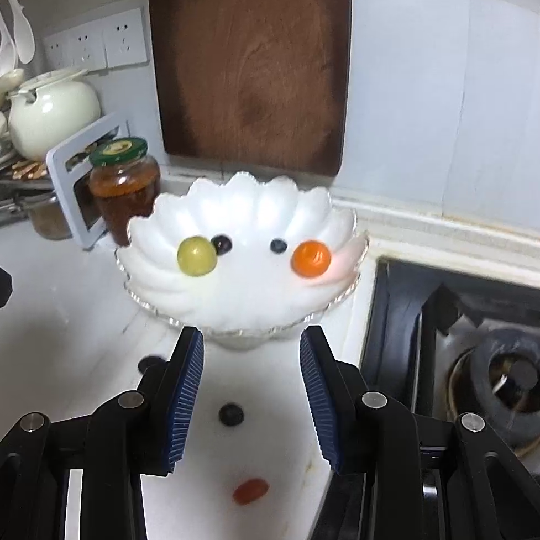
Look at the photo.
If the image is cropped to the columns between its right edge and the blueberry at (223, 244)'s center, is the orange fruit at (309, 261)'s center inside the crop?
Yes.
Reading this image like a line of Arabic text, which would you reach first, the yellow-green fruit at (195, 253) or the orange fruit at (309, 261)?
The orange fruit.
